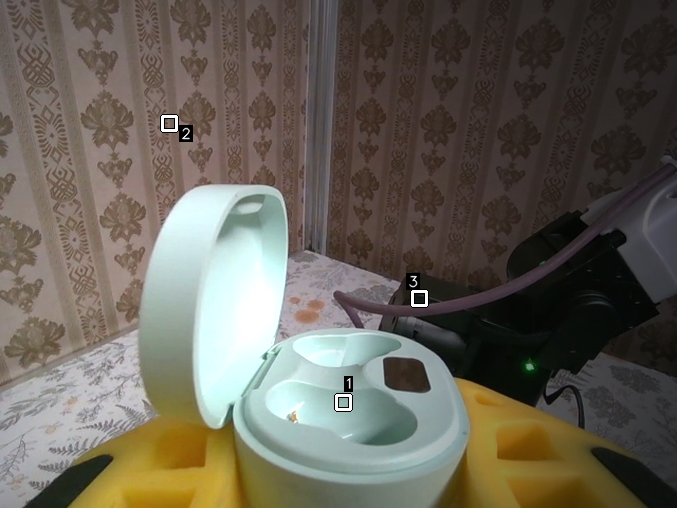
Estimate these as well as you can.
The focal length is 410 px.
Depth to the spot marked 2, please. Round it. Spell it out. Sixty-one centimetres.
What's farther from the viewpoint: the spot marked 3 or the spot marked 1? The spot marked 3.
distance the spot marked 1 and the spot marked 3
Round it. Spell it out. Twenty-one centimetres.
